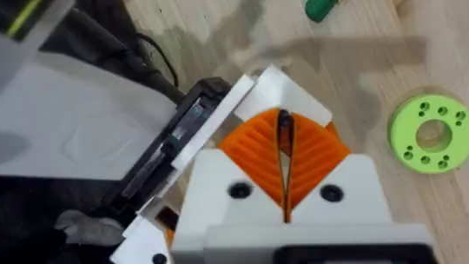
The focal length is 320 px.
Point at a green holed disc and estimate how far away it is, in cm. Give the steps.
Position in the image: (432, 154)
Endpoints: (432, 95), (432, 173)
Span in pixels = 173 - 95 = 78 px
True span ≈ 8.8 cm
Distance = focal length · true span / span in pixels = 320 · 8.8 / 78 = 36.1 cm
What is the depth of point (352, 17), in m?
0.354
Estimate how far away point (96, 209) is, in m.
1.482
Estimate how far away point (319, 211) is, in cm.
12.1
